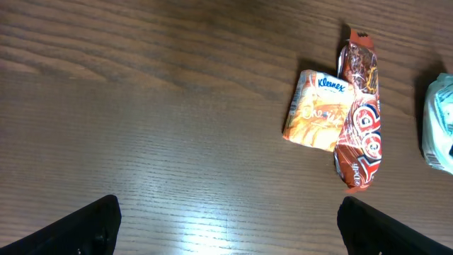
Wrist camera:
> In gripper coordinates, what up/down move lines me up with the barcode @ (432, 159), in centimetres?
It's 8.0 centimetres down in the gripper's frame.
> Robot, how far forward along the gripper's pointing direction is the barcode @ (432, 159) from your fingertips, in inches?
Something like 6.1 inches.
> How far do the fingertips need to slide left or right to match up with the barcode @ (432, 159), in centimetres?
24.2 centimetres to the right or so.
